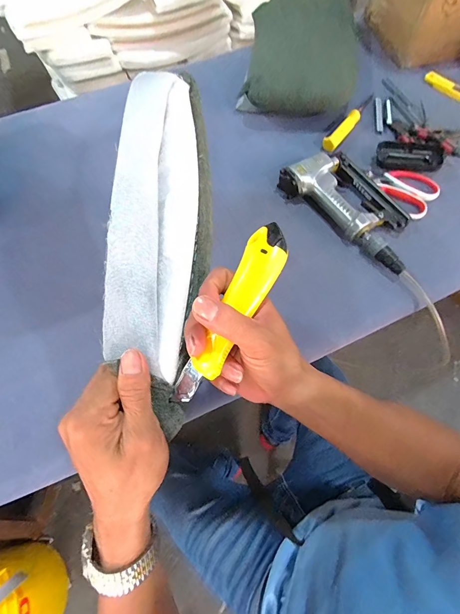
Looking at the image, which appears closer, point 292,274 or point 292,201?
point 292,274

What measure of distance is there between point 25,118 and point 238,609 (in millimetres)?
1037

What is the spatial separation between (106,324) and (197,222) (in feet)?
0.459

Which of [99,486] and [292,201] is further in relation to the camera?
[292,201]

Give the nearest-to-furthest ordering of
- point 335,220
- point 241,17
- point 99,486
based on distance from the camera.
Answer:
point 99,486, point 335,220, point 241,17

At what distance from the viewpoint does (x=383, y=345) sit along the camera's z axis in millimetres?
1171

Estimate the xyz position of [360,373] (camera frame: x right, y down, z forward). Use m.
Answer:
(0.488, 0.248, 1.172)

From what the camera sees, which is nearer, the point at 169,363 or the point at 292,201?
the point at 169,363

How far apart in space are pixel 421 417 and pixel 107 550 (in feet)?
0.994

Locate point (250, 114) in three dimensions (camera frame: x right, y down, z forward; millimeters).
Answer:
(44, -411, 670)

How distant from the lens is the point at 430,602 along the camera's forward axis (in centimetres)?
22.1

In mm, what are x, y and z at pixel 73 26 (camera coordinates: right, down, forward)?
(-490, -880, 985)

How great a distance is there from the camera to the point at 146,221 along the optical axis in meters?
0.288

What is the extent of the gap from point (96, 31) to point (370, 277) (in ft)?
3.892

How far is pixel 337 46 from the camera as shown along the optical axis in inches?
26.82

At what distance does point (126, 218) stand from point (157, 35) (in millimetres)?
1189

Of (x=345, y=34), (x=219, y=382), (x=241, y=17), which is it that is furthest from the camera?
(x=241, y=17)

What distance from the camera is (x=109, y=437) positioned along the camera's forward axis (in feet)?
0.699

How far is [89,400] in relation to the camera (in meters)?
0.223

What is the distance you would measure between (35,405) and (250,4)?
4.714 ft

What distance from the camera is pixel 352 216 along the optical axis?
0.507 meters

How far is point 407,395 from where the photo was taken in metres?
1.157

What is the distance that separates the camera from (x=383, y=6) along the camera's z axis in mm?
741
